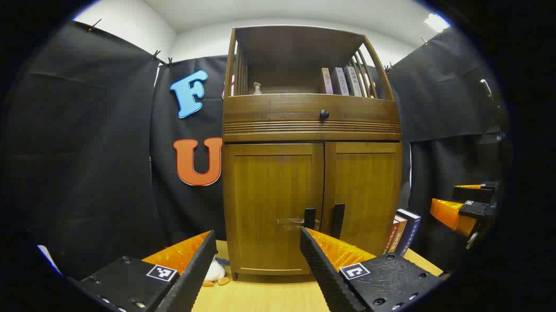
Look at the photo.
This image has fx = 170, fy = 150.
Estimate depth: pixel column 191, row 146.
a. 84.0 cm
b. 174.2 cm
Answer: a
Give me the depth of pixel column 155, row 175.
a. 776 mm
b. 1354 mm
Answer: a
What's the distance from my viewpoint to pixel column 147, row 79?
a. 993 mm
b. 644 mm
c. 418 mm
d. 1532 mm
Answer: b
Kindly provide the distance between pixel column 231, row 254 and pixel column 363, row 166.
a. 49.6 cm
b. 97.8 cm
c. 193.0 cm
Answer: a
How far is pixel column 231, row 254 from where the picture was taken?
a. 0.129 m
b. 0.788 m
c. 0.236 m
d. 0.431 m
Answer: d
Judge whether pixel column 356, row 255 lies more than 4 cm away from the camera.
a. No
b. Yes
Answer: b
